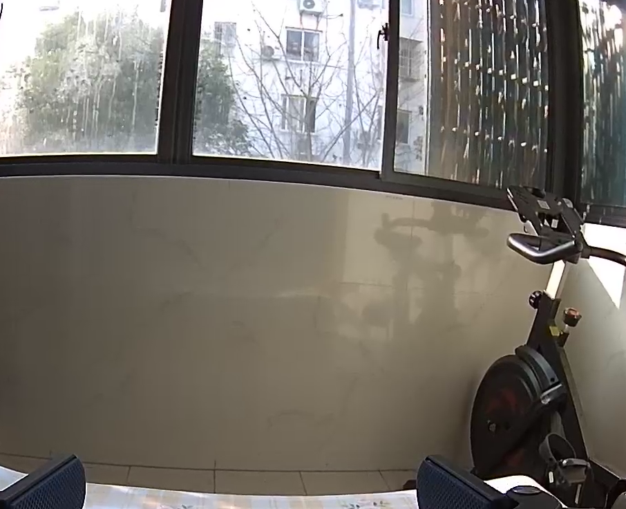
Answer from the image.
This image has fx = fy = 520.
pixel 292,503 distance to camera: 0.69 m
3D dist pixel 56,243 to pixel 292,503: 1.21 m
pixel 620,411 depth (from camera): 1.32 m
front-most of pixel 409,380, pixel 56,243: Pixel 56,243
